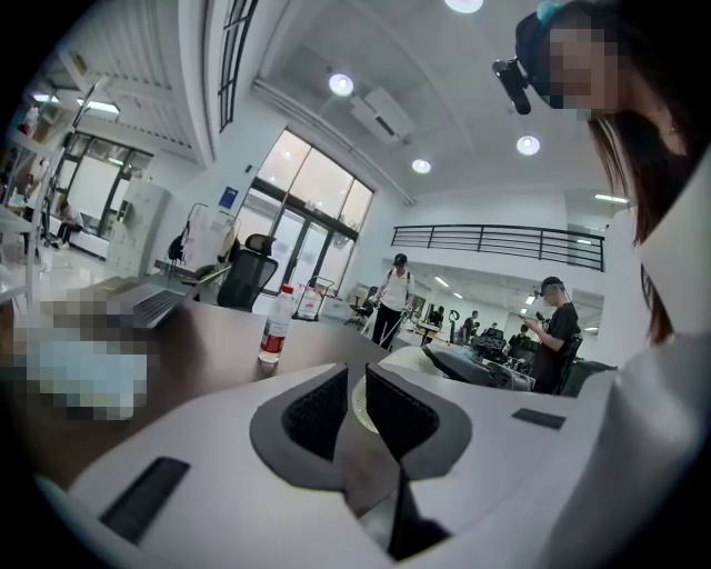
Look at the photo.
* **the spot at pixel (308,135) depth from viewpoint:** 367 cm
* **the spot at pixel (302,222) observed depth:** 437 cm
* **the spot at pixel (319,250) distance from the spot at pixel (308,135):** 336 cm
* **the spot at pixel (282,332) depth:** 42 cm
* **camera depth of the spot at pixel (319,250):** 478 cm
